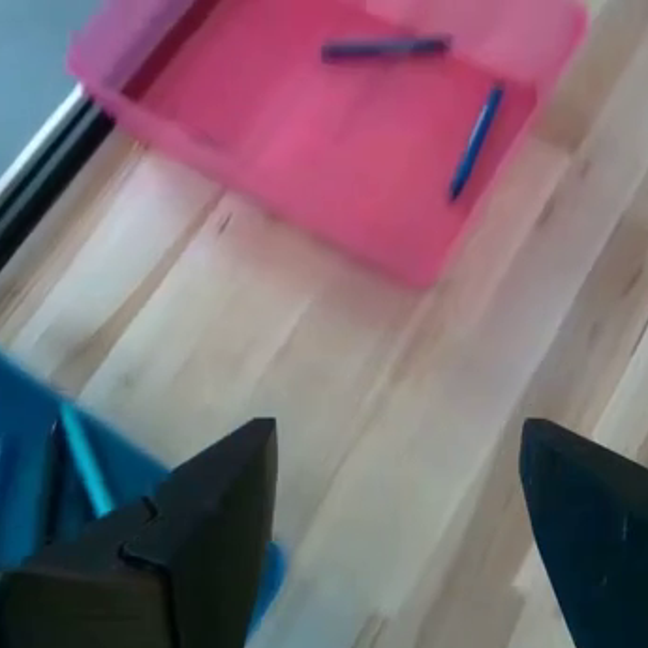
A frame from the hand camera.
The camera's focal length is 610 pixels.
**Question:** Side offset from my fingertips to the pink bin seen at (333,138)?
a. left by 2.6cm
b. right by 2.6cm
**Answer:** a.

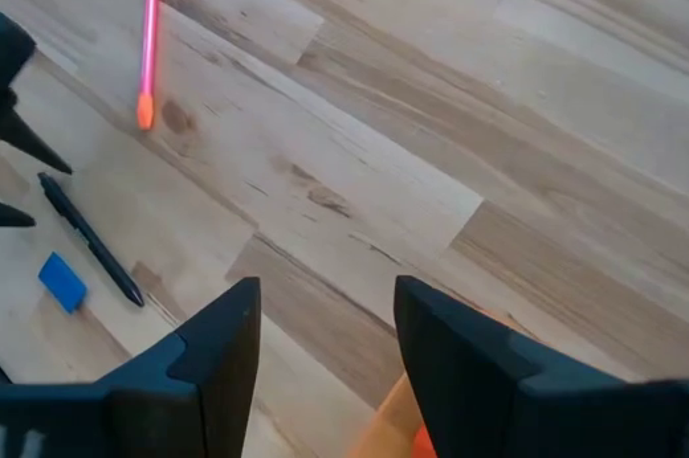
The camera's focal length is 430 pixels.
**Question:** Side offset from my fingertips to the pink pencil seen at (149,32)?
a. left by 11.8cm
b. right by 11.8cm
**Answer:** a.

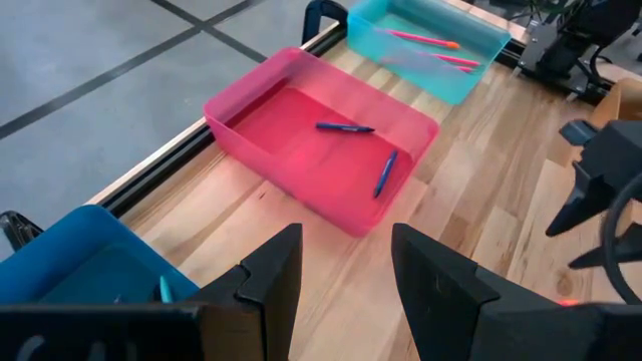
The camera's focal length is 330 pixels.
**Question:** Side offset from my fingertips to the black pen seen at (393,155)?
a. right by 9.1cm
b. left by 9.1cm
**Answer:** a.

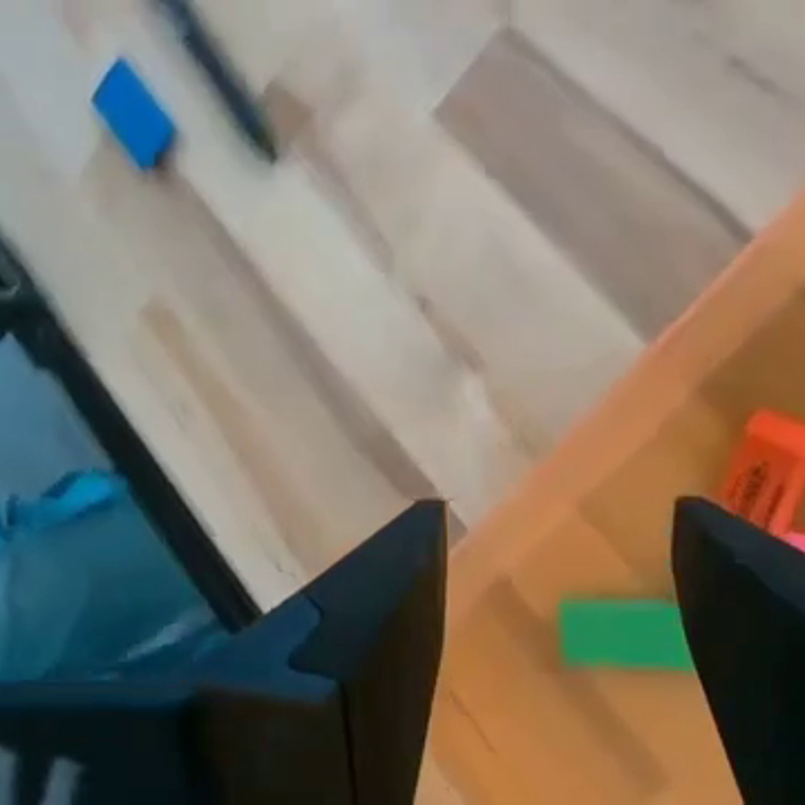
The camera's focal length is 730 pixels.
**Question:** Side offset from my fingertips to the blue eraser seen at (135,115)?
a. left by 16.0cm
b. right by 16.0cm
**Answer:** a.

